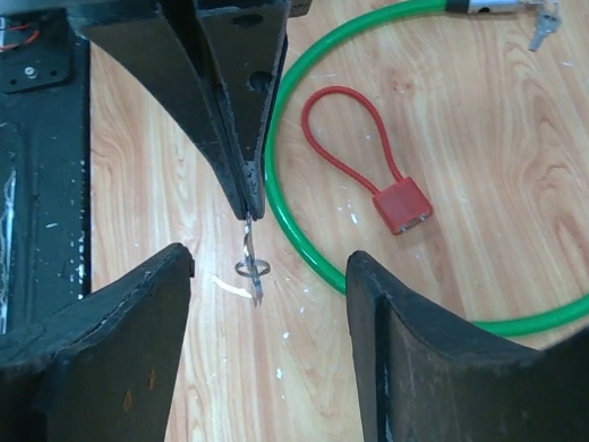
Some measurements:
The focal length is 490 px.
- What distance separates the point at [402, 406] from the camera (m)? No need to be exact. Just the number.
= 0.07
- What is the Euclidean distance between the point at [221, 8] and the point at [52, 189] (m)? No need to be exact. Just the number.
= 0.36
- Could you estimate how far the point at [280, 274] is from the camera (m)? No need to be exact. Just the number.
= 0.37
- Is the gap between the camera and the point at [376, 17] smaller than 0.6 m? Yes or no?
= yes
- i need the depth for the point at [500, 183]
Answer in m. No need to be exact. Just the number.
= 0.37
